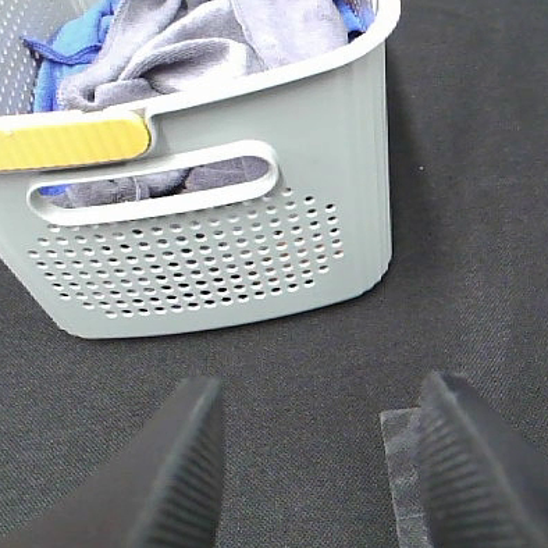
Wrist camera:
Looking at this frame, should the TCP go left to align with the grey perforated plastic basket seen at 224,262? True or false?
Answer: True.
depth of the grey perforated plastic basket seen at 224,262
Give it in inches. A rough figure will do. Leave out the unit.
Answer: 15
